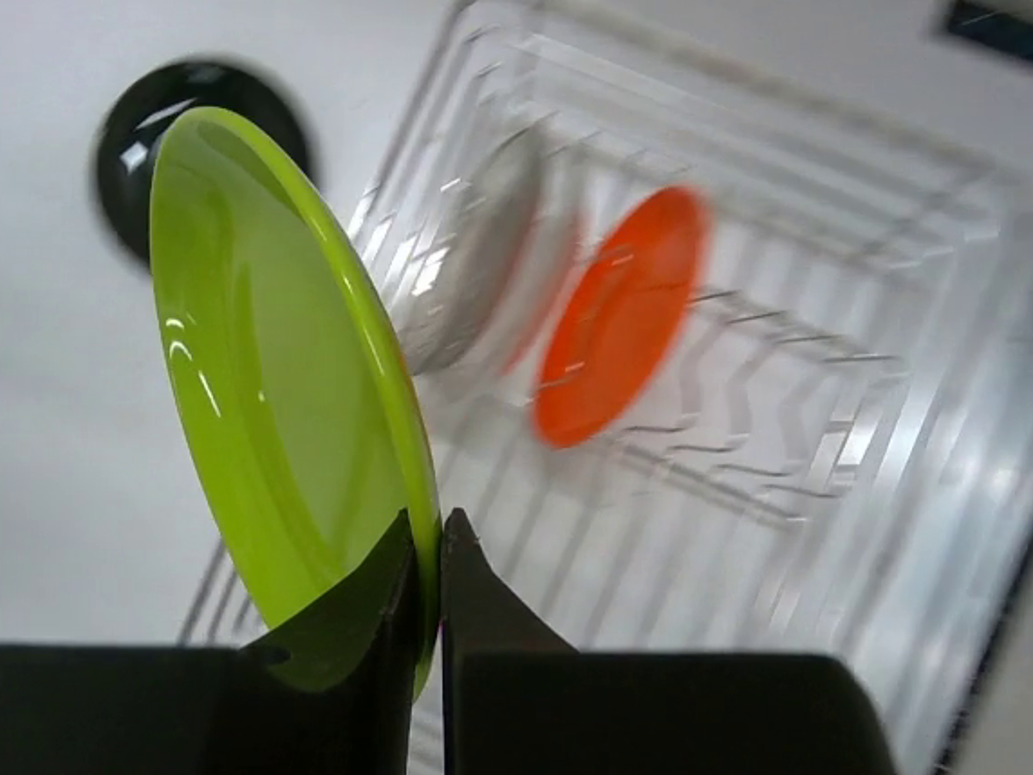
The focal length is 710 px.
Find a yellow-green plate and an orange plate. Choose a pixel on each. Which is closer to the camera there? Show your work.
Yellow-green plate: pixel (275, 389), depth ~ 21.2 cm
Orange plate: pixel (618, 317), depth ~ 37.7 cm
Compare the depths: 21.2 < 37.7
Closer to the camera: yellow-green plate
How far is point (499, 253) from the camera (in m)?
0.334
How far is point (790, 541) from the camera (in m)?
0.448
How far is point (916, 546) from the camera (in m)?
0.446
